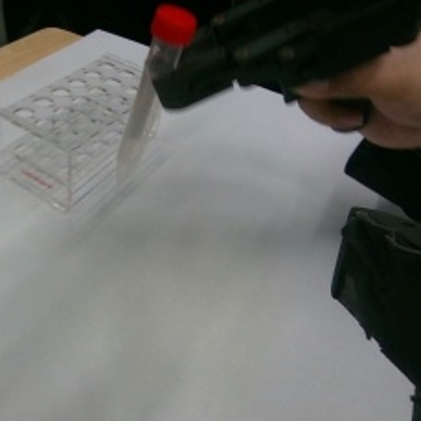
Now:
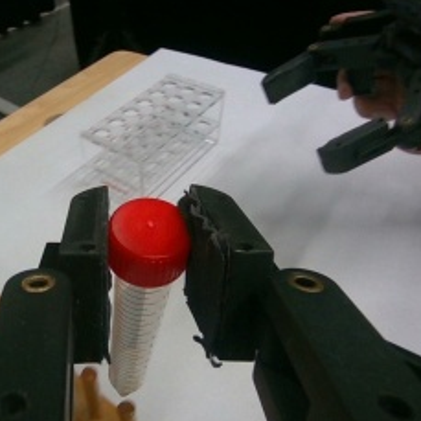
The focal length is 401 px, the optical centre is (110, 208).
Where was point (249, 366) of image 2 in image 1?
[186, 401]
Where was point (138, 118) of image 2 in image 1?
[69, 100]
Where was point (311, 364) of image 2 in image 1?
on the gripper
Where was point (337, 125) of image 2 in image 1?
[277, 128]
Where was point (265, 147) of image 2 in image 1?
[206, 145]
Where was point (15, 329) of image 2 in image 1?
on the gripper
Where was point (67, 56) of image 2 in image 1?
out of view
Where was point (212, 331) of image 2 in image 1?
on the gripper
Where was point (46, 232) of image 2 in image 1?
out of view
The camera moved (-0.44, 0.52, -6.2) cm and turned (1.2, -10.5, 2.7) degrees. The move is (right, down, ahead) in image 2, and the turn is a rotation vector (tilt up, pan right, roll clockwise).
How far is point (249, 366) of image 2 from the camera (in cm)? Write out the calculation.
In image 1: (186, 401)
Lens distortion: small
With the camera's turn undone = (186, 401) rotated by (-1.2, 10.5, -2.7) degrees = (277, 417)
Disparity in y = 417 - 366 = 51 px
Pixels from centre = 417 - 208 = 209 px
Depth = (focal length * move down - pixels from centre * move ahead) / disparity = (401 * 0.52 - 209 * (-6.2)) / 51 = (208.52 - (-1295.8)) / 51 = 1504.32 / 51 = 29.5 cm
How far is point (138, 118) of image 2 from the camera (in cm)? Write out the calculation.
In image 1: (69, 100)
Lens distortion: small
With the camera's turn undone = (69, 100) rotated by (-1.2, 10.5, -2.7) degrees = (138, 110)
Disparity in y = 110 - 118 = -8 px, too small to triangulate
Estimated depth ≈ 42.7 cm
